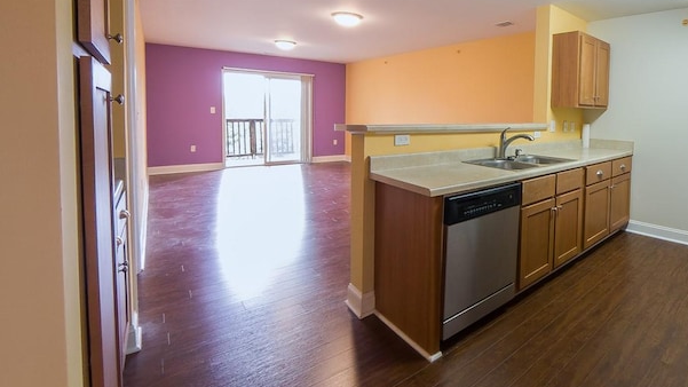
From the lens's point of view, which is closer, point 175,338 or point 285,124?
point 175,338

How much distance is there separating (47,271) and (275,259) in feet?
8.66

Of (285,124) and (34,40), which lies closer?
(34,40)

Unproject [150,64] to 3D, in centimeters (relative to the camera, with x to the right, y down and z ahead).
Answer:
(-348, -232, 734)

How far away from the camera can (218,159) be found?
8.28 meters

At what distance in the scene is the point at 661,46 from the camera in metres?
3.87

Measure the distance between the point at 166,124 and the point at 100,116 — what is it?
7187 millimetres

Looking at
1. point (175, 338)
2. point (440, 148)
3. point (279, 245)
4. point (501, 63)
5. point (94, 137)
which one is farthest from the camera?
point (501, 63)

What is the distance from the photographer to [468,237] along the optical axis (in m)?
2.04

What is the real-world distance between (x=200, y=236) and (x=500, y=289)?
2772 mm

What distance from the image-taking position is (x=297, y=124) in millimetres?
9343

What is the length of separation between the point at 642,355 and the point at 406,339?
1.17m

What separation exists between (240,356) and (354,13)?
3967mm

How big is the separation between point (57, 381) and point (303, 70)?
8717 mm

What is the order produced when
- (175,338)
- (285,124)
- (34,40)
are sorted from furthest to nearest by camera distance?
(285,124), (175,338), (34,40)

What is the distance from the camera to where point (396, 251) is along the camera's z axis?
2173 millimetres

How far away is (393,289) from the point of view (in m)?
2.24

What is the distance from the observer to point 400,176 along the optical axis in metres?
2.16

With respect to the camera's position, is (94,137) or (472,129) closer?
(94,137)

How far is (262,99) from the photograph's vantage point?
8769 millimetres

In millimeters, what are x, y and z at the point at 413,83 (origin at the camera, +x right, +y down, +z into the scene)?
(1318, -2081, 7629)

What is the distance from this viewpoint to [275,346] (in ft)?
6.81

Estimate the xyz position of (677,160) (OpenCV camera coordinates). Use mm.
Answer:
(3215, -314, 3870)
